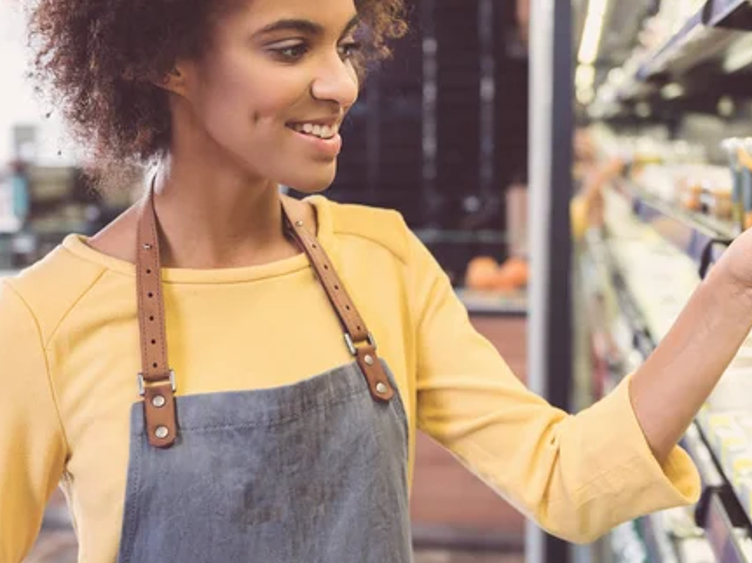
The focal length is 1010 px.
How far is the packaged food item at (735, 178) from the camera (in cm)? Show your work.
Edge pixels: (732, 137), (741, 231)
True span ≈ 15.1 cm
Span in pixels = sqrt((741 - 732)^2 + (231 - 137)^2) = 94 px
Depth = focal length * true span / span in pixels = 1010 * 15.1 / 94 = 162.2 cm
